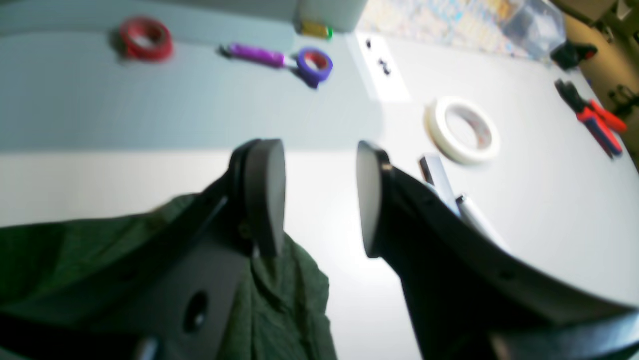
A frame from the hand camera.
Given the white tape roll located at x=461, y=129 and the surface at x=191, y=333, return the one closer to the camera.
The surface at x=191, y=333.
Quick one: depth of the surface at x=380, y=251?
0.097 m.
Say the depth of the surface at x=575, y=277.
0.373 m.
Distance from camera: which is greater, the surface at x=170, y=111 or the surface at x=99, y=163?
The surface at x=170, y=111.
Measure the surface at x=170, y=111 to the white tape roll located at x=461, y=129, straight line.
0.403 m.
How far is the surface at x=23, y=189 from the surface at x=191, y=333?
0.274 m.
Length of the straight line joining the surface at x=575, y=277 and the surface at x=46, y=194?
0.617 m.
